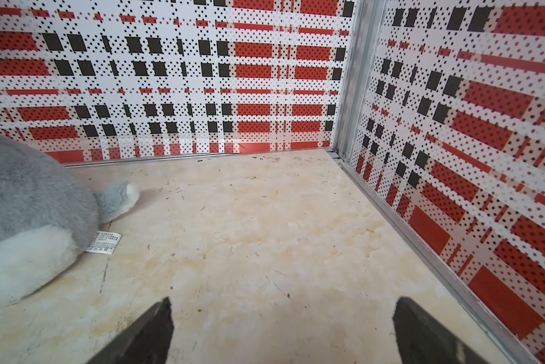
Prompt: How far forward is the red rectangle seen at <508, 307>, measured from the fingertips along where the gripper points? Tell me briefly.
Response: 112 mm more.

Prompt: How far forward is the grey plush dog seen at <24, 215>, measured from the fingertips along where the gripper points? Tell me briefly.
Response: 115 mm more.

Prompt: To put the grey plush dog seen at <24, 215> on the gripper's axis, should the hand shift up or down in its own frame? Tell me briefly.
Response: You'd move down.

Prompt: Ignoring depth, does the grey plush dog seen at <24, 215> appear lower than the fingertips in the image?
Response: No.

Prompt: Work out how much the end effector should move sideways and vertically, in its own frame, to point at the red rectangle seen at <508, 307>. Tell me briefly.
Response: The gripper should go 251 mm right and 134 mm down.

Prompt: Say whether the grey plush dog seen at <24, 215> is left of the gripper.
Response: Yes.

